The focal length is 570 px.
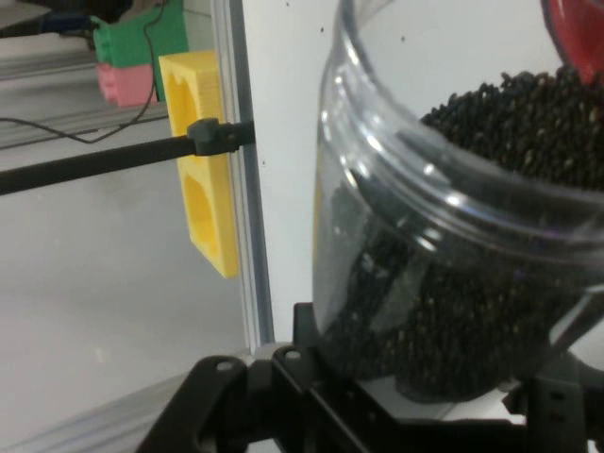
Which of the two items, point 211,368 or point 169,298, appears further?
point 169,298

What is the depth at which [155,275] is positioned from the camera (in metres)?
1.102

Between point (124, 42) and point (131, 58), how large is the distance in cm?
4.9

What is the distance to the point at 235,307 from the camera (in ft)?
3.338

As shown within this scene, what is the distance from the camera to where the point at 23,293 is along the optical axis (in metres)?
1.054

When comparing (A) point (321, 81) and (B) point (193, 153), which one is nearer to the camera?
(A) point (321, 81)

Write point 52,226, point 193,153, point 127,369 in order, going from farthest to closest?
point 52,226 > point 127,369 > point 193,153

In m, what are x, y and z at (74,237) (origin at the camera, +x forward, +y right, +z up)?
(1.212, -0.481, -0.024)

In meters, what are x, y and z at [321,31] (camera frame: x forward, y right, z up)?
(0.398, 0.013, 0.135)

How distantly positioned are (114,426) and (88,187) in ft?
2.621

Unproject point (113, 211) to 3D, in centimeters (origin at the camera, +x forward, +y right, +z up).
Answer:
(130.0, -42.7, 3.2)

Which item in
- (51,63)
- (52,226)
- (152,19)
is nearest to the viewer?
(52,226)

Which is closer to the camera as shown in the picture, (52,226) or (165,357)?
(165,357)

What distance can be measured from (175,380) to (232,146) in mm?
380

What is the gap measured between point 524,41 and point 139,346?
2.709 ft

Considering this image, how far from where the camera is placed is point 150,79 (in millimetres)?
1867

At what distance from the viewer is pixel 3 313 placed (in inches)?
39.74

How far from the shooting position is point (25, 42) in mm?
2630

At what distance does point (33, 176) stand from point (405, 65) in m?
0.352

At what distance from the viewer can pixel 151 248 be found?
1175mm

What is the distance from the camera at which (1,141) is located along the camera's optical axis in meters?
1.731

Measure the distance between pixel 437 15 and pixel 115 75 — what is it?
169.2 cm

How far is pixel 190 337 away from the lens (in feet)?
3.135
